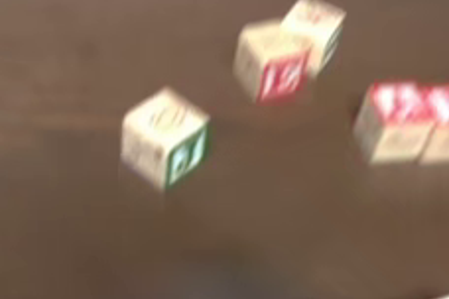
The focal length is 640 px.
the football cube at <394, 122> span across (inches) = 1.7
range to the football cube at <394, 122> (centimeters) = 33.9
